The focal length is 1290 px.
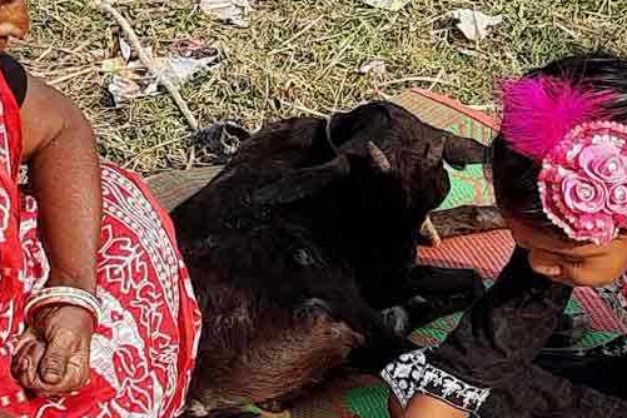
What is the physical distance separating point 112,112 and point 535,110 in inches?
109

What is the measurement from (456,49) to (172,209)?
70.2 inches

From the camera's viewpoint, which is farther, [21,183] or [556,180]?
[21,183]

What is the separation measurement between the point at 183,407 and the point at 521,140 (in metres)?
1.42

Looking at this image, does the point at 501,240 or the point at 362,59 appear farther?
the point at 362,59

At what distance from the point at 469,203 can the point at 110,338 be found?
1.91m

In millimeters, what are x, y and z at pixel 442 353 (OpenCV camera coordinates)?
(297, 334, 3011)

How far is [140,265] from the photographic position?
3.12m

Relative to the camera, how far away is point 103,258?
3.08m

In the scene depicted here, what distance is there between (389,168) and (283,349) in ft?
2.63

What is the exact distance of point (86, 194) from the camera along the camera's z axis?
9.80 ft

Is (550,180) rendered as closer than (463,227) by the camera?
Yes

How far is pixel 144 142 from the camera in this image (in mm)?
4828

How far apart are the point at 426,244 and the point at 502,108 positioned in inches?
68.6

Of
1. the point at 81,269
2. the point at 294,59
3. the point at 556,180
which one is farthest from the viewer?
the point at 294,59

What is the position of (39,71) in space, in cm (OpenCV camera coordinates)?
(-111, -56, 519)

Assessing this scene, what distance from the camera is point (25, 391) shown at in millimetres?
2738

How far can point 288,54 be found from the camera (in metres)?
5.40

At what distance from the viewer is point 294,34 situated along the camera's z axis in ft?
18.2

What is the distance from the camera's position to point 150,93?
5099 mm

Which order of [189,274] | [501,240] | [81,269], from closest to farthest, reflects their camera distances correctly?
[81,269] < [189,274] < [501,240]

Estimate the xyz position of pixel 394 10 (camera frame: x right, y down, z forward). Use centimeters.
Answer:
(35, -87, 575)

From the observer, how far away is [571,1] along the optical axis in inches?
230
